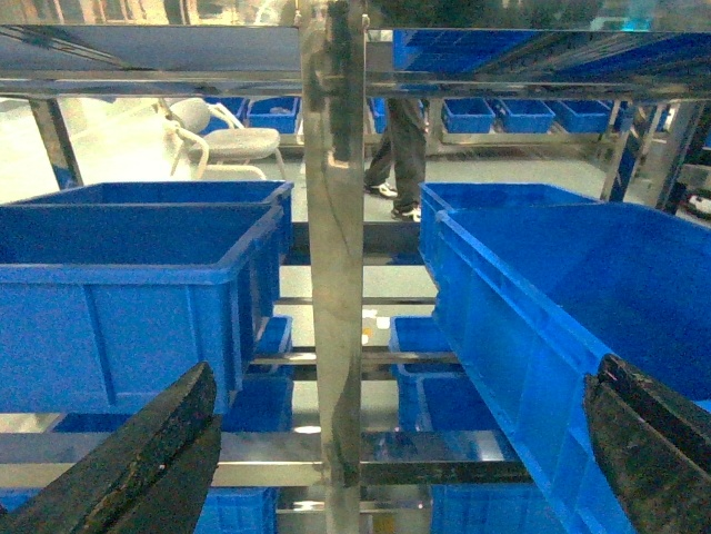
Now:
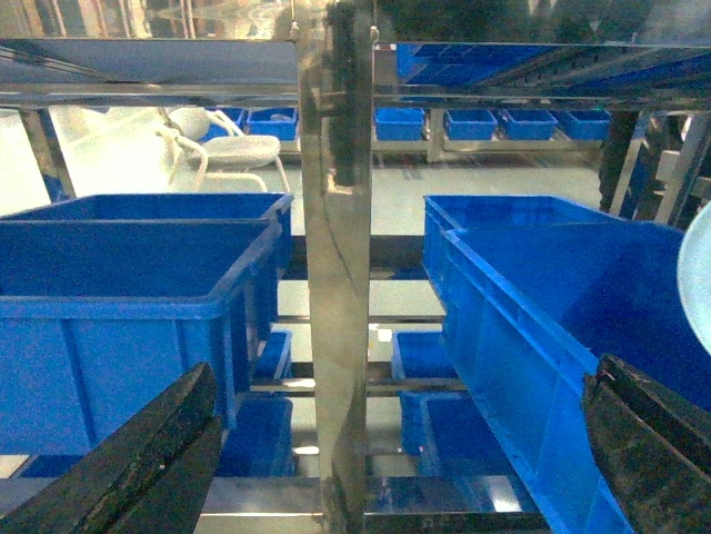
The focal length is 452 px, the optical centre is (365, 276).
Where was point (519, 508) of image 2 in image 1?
[502, 458]
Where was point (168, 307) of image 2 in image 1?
[181, 273]
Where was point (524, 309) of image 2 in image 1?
[506, 275]
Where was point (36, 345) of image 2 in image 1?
[61, 308]
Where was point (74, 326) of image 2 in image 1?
[96, 291]
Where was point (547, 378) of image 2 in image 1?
[525, 336]
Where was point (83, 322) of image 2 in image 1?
[104, 287]
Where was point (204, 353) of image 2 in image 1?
[214, 315]
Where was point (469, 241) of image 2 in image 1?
[460, 220]
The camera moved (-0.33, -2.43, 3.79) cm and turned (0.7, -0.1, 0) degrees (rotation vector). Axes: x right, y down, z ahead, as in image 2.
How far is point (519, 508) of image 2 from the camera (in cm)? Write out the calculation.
Match in image 1: (502, 458)
Lens distortion: small
With the camera's turn undone = (502, 458) rotated by (-0.7, 0.1, 0) degrees = (504, 465)
Disparity in y = 465 - 508 = -43 px
Pixels from centre = 465 - 276 = 189 px
Depth = (focal length * move down - pixels from centre * move ahead) / disparity = (452 * (-2.43) - 189 * 3.79) / (-43) = (-1098.36 - 716.31) / (-43) = -1814.67 / (-43) = 42.2 cm
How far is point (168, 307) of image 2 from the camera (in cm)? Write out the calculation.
Match in image 1: (181, 273)
Lens distortion: small
With the camera's turn undone = (181, 273) rotated by (-0.7, 0.1, 0) degrees = (182, 279)
Disparity in y = 279 - 307 = -28 px
Pixels from centre = 279 - 276 = 3 px
Depth = (focal length * move down - pixels from centre * move ahead) / disparity = (452 * (-2.43) - 3 * 3.79) / (-28) = (-1098.36 - 11.37) / (-28) = -1109.73 / (-28) = 39.6 cm
